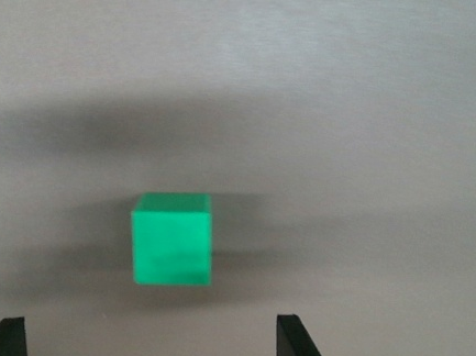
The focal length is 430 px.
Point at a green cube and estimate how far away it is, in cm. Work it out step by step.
Location: (170, 221)
Edge pixels: (171, 193), (171, 284)
Span in the image = 284 - 193 = 91 px
Actual span ≈ 4.4 cm
Depth = focal length · actual span / span in the image = 430 · 4.4 / 91 = 20.8 cm
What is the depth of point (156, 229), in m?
0.195
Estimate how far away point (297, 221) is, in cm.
22.2
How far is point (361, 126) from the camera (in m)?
0.210
